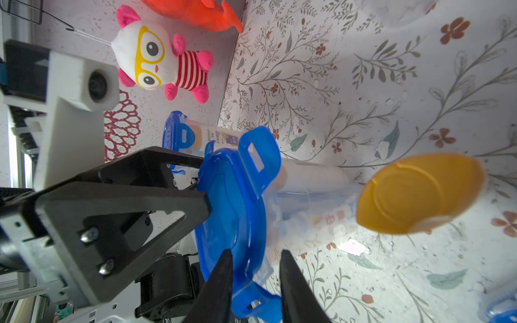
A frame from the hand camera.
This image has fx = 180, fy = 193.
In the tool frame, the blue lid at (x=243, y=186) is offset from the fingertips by 0.008 m left, 0.032 m up and 0.018 m forward.
